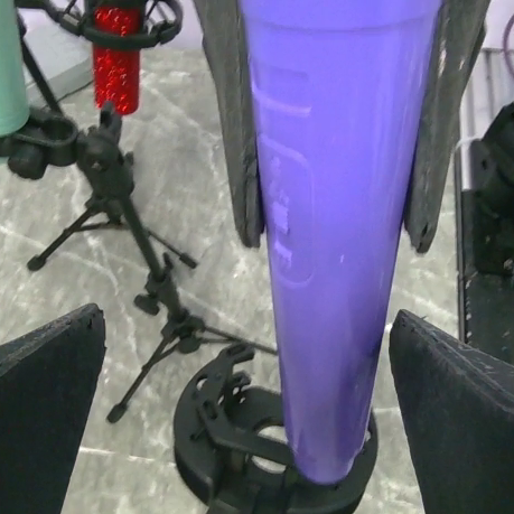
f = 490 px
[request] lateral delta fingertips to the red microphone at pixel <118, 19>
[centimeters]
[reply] left 10.4
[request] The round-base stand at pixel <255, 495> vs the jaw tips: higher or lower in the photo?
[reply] Lower.
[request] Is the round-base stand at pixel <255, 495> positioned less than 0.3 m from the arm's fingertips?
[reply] Yes.
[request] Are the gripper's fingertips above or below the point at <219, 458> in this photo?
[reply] Above.
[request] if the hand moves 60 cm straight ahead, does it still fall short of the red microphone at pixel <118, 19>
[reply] No.
